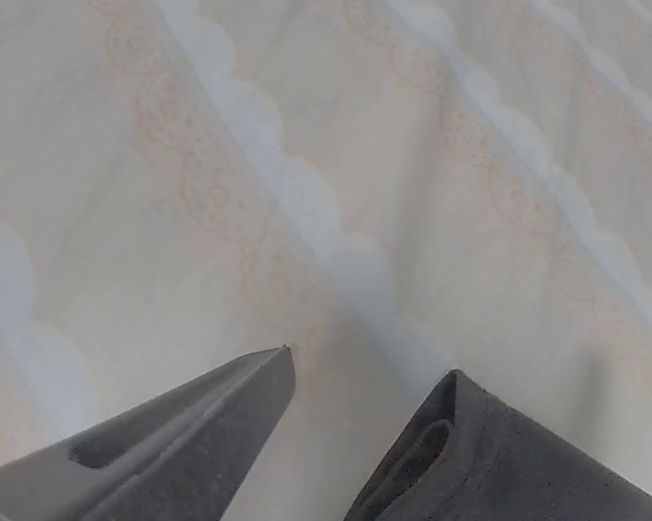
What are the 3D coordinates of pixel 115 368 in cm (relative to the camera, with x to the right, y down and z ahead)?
(-5.2, 2.7, 11.2)

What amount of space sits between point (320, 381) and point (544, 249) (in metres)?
0.081

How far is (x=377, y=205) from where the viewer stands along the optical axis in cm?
12.9

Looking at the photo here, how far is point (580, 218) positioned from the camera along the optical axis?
0.450 feet

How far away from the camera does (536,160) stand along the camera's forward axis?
14.1cm

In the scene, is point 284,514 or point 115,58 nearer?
point 284,514

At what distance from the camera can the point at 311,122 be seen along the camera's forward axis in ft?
0.438

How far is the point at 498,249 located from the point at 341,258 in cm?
4.9

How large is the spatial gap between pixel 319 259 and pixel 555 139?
99 millimetres

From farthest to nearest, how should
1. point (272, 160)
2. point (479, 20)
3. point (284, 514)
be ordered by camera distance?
point (479, 20)
point (272, 160)
point (284, 514)

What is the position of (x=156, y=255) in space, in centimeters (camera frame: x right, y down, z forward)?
(-4.4, 0.0, 11.9)

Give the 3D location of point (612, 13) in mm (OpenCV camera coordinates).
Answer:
(148, -131, 174)

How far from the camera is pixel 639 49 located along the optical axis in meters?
0.169

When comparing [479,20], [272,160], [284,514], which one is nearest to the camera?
[284,514]

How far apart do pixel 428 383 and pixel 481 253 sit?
0.138 ft

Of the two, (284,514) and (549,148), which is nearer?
(284,514)

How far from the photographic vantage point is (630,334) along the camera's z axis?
128 millimetres

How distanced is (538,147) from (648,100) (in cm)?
8.3

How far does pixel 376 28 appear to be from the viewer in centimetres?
14.6

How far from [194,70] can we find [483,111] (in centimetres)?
9.9

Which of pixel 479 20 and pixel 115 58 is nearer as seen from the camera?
pixel 115 58

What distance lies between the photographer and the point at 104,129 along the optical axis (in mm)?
125

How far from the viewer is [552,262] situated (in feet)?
0.432
